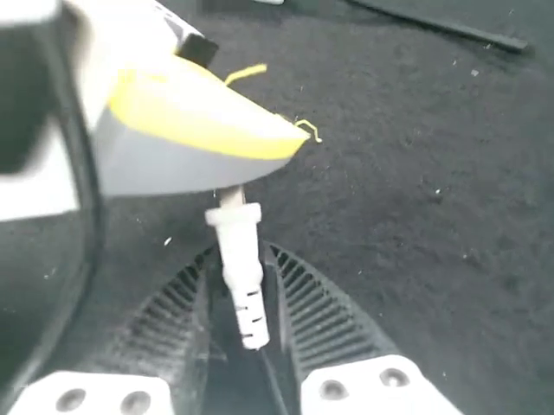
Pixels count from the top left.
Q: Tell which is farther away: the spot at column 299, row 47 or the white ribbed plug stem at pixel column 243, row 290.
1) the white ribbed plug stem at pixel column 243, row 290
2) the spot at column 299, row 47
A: 2
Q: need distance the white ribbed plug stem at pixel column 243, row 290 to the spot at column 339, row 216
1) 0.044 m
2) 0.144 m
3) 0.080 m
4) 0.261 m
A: 3
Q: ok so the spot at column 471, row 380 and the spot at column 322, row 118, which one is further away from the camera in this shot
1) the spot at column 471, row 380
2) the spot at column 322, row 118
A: 2
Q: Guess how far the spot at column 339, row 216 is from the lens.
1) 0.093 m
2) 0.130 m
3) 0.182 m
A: 3
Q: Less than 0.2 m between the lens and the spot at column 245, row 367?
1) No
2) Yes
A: 2
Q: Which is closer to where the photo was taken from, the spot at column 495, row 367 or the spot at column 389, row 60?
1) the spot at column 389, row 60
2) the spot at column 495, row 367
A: 2
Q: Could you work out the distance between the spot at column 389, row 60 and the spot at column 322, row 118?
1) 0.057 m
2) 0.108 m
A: 1
